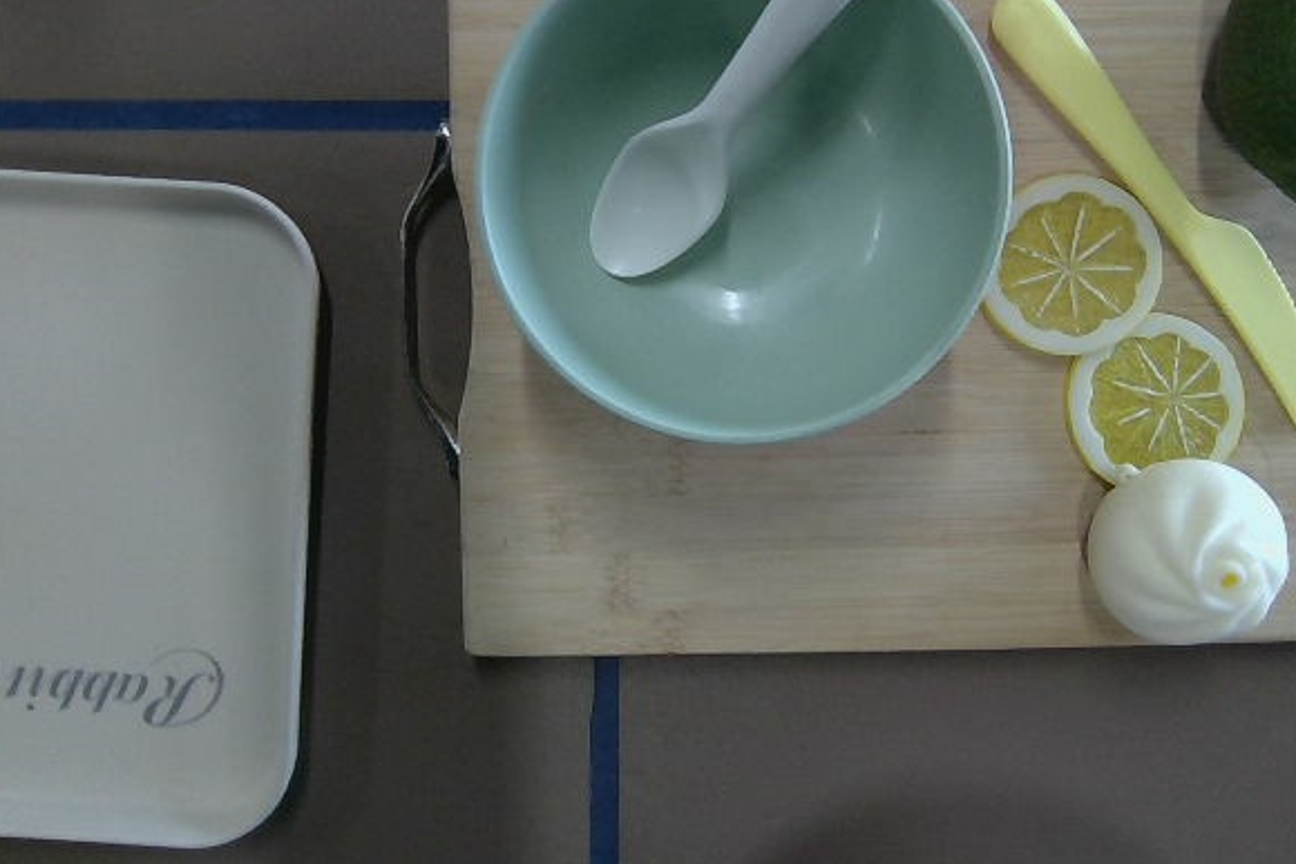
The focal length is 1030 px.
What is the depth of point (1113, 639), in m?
0.341
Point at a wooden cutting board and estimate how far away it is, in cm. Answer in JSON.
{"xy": [865, 559], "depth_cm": 33.8}
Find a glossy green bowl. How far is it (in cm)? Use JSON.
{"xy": [865, 251], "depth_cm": 30.1}
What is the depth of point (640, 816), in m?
0.356
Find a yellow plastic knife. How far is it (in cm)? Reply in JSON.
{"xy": [1167, 226], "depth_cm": 33.2}
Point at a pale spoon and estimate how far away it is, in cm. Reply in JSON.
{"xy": [801, 1], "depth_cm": 25.9}
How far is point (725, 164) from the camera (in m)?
0.285
